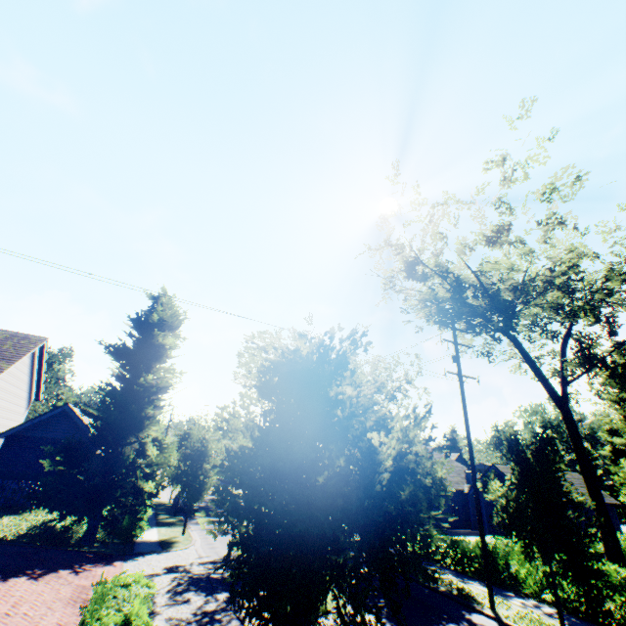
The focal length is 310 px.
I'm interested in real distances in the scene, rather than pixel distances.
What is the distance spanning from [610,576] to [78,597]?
18.5 metres

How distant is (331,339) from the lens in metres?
6.73

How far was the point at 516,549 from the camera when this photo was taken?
49.6ft

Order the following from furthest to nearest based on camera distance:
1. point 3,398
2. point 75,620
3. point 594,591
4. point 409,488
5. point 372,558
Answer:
point 3,398 > point 594,591 > point 75,620 > point 409,488 > point 372,558

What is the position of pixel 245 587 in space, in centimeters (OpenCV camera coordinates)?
(-105, 423, 482)

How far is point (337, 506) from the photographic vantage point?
477 centimetres

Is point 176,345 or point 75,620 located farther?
point 176,345

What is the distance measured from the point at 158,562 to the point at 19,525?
309 inches

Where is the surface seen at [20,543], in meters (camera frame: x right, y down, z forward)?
(-13.23, 10.40, 14.13)

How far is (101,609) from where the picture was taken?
20.1 feet

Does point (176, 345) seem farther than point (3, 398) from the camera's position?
No

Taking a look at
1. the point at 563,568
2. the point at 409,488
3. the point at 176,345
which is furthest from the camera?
the point at 176,345

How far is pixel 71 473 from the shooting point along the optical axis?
1552 cm

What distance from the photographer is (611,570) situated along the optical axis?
37.1ft

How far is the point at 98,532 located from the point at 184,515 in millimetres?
10453

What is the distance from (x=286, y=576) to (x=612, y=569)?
46.9ft

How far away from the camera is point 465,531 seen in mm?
29297

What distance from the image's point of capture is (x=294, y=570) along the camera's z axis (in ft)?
16.6

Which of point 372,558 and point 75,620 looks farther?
point 75,620

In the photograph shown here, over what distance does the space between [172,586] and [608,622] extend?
15738 mm

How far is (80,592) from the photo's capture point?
10.6m

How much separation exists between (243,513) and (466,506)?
1392 inches

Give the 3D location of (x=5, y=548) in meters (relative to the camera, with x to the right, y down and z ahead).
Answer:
(-12.93, 9.89, 13.16)
